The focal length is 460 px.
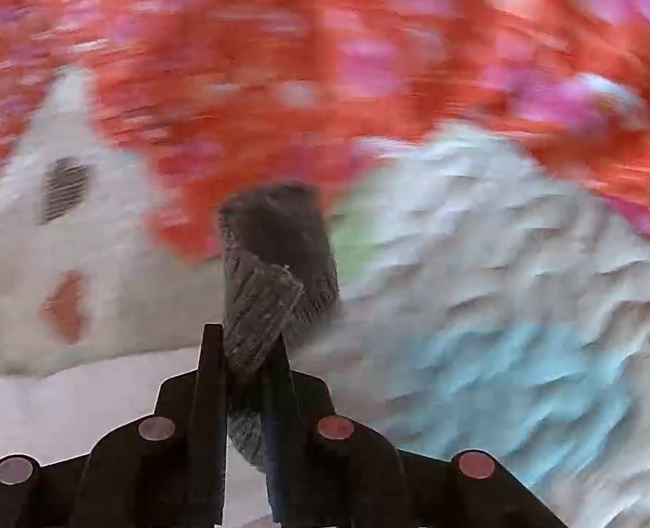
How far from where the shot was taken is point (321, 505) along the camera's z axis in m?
0.066

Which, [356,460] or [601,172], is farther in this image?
[601,172]

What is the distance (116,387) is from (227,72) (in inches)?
7.48

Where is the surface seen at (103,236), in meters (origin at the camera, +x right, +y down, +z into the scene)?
(-0.151, -0.017, 0.290)

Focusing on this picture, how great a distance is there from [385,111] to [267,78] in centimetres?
6.0

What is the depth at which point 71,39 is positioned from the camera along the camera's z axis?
302mm

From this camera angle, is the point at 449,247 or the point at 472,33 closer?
the point at 472,33

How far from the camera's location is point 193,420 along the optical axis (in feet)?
0.262

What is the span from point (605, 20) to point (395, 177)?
119 millimetres

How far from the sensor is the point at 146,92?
10.54 inches

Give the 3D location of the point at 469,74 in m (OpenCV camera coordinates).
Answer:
(0.048, -0.058, 0.133)

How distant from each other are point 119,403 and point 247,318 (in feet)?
0.598

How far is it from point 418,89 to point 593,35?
81mm

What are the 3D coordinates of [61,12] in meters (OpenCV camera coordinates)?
(-0.214, -0.211, 0.296)

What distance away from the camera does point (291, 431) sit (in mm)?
80

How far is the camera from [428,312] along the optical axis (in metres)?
0.174

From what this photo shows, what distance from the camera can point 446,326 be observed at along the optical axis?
16.8cm

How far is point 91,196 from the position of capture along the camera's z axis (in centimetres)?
31.1

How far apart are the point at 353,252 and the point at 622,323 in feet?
0.379

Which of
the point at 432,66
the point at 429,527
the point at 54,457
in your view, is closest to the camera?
the point at 429,527

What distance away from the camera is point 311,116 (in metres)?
0.198

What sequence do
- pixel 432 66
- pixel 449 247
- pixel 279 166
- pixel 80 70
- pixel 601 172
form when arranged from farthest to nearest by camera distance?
pixel 80 70
pixel 279 166
pixel 449 247
pixel 432 66
pixel 601 172

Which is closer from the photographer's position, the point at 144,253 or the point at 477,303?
the point at 477,303
